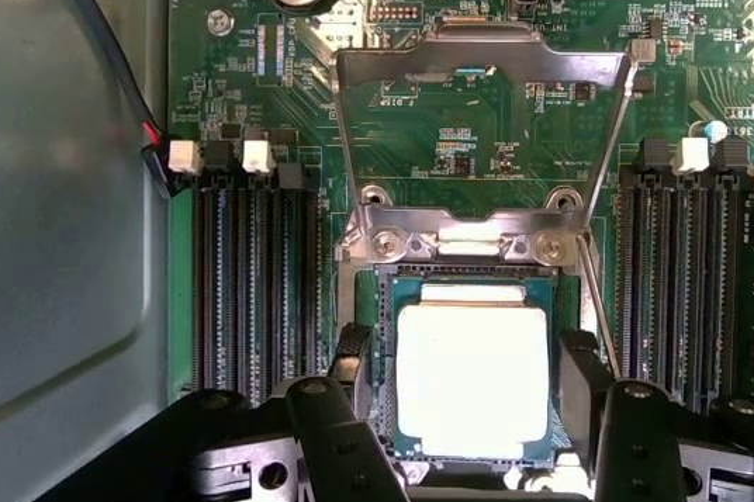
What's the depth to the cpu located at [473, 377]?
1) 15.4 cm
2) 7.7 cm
1) 15.4 cm
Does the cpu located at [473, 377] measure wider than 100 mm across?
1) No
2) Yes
1) No
